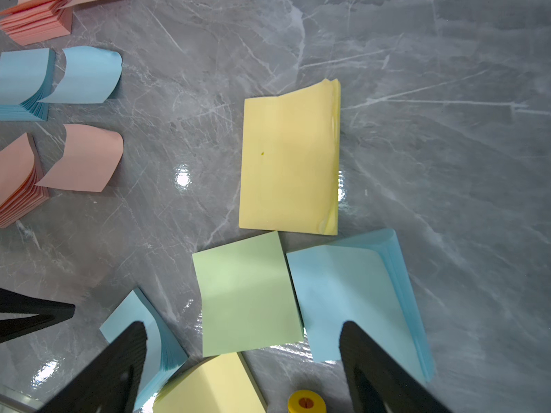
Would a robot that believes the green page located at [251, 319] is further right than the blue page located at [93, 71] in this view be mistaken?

no

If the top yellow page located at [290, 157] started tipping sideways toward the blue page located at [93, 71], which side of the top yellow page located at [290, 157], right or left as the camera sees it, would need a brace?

left

